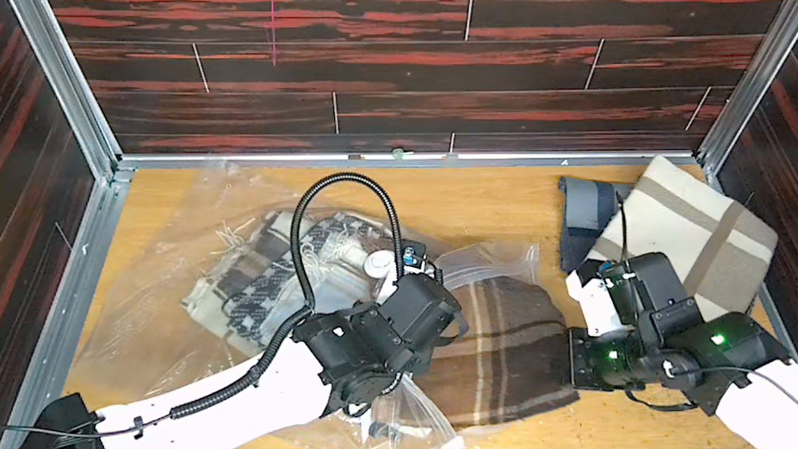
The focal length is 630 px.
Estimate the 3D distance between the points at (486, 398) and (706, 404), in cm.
30.0
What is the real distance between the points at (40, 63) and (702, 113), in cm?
117.5
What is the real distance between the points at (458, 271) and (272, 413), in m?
0.39
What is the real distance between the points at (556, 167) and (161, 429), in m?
0.96
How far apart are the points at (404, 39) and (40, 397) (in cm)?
79.4
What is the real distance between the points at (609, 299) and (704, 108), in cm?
70.2
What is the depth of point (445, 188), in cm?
119.6
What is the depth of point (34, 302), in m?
1.02
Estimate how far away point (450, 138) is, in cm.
122.7
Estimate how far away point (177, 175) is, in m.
1.22
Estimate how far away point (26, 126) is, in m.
1.00
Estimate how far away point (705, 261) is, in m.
1.00
